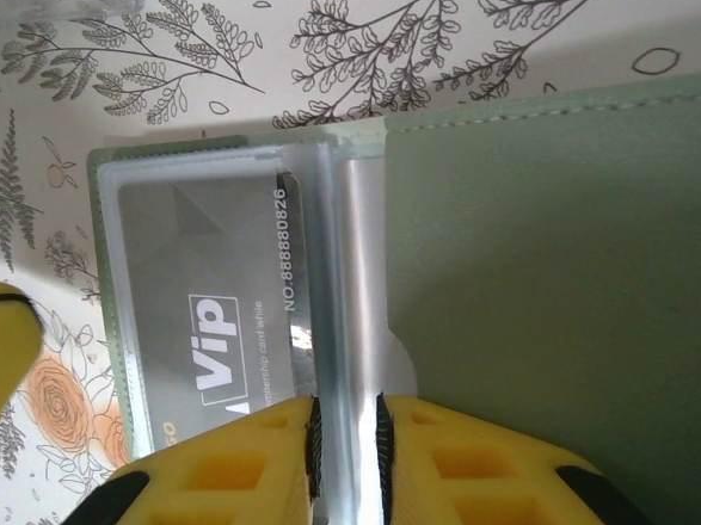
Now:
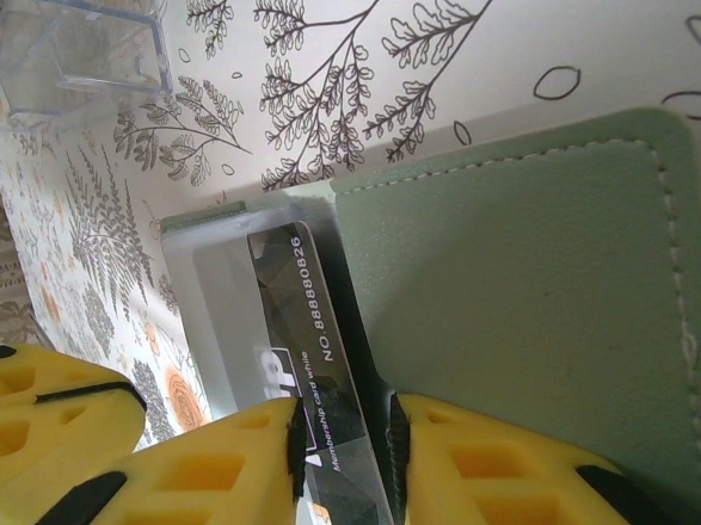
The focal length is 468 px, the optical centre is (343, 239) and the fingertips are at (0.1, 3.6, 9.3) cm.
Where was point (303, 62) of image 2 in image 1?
[369, 4]
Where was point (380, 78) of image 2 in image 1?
[467, 33]
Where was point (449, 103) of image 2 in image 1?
[543, 66]
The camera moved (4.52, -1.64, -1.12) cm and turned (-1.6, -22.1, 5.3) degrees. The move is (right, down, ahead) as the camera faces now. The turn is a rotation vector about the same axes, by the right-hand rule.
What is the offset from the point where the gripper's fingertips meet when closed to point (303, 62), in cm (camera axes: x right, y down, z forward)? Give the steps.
Same point in image 1: (369, 4)
Lens distortion: small
Corrected for the turn = (369, 4) rotated by (1.6, 22.1, -5.3) degrees = (539, -47)
Parallax in x = 539 - 303 = 236 px
Pixels from centre = 539 - 343 = 196 px
Depth = (focal length * move right - pixels from centre * move ahead) / parallax = (468 * 4.52 - 196 * (-1.12)) / 236 = (2115.36 - (-219.52)) / 236 = 2334.88 / 236 = 9.9 cm
Right of the camera = (x - centre x) * depth / focal length = (303 - 343) * 9.9 / 468 = -0.8 cm
Down from the camera = (y - centre y) * depth / focal length = (62 - 239) * 9.9 / 468 = -3.7 cm
From the fingertips = (right, down, depth) - fingertips = (-0.8, -3.7, 9.9) - (0.1, 3.6, 9.3) = (-0.9, -7.3, 0.6) cm
If I closed now, would that point be between the fingertips? no
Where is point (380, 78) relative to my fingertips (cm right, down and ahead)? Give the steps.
Same point in image 1: (467, 33)
Lens distortion: small
Corrected for the turn = (467, 33) rotated by (1.6, 22.1, -5.3) degrees = (671, -49)
Parallax in x = 671 - 380 = 291 px
Pixels from centre = 671 - 343 = 328 px
Depth = (focal length * move right - pixels from centre * move ahead) / parallax = (468 * 4.52 - 328 * (-1.12)) / 291 = (2115.36 - (-367.36)) / 291 = 2482.72 / 291 = 8.5 cm
Right of the camera = (x - centre x) * depth / focal length = (380 - 343) * 8.5 / 468 = 0.7 cm
Down from the camera = (y - centre y) * depth / focal length = (78 - 239) * 8.5 / 468 = -2.9 cm
From the fingertips = (right, down, depth) - fingertips = (0.7, -2.9, 8.5) - (0.1, 3.6, 9.3) = (0.6, -6.5, -0.8) cm
If I closed now, would that point be between the fingertips? no
